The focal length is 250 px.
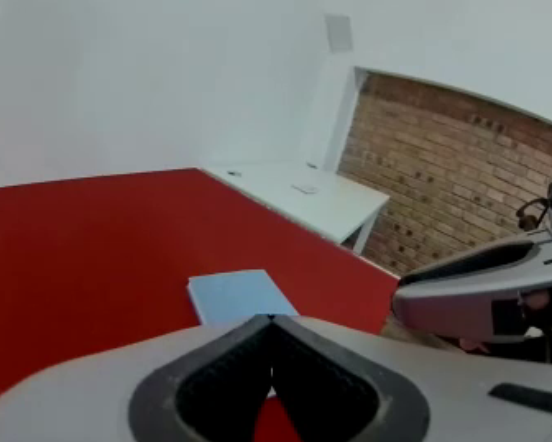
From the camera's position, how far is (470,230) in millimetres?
1274

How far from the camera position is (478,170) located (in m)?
1.179

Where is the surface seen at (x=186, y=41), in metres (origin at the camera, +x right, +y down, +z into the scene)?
(-0.287, -0.571, 0.647)

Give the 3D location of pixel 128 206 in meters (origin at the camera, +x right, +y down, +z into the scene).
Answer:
(-0.358, -0.031, 0.549)

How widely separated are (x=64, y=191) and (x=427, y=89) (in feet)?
5.803

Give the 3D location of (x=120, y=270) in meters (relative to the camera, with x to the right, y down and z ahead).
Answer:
(-0.258, 0.087, 0.373)

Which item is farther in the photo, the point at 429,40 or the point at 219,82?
the point at 429,40

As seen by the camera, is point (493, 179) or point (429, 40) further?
point (493, 179)

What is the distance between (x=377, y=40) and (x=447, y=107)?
57.5 cm

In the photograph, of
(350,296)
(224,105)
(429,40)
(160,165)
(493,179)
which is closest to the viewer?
(350,296)

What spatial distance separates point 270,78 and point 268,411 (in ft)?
3.807

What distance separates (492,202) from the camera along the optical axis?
1.172 metres

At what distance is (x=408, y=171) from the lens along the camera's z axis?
1.417 metres

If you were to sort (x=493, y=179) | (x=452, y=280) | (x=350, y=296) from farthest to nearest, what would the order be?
(x=493, y=179) → (x=350, y=296) → (x=452, y=280)

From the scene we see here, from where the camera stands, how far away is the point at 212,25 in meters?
0.682

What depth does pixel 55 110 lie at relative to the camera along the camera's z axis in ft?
1.504

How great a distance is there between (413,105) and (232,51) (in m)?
1.127

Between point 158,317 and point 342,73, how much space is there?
151.2cm

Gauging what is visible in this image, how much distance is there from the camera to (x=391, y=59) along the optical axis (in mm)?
1173

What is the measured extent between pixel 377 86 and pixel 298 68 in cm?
60.4

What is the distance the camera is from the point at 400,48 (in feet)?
3.698

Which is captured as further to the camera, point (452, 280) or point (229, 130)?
point (229, 130)

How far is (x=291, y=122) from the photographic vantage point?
4.255 ft
